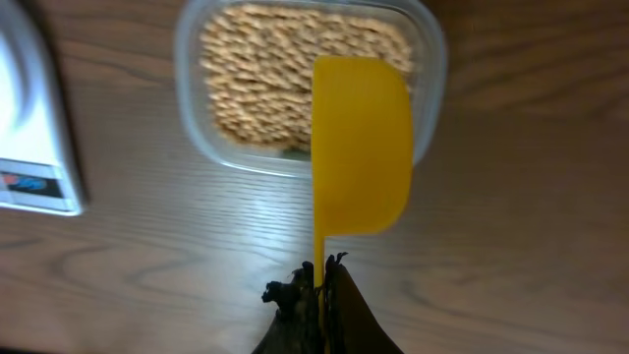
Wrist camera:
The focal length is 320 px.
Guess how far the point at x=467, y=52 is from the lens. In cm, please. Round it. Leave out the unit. 24
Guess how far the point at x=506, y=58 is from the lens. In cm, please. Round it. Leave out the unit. 24
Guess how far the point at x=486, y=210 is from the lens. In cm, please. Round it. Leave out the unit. 29
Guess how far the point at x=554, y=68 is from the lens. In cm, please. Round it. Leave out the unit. 24
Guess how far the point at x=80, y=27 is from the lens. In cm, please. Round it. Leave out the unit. 26
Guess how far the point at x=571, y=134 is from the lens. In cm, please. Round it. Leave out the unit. 26
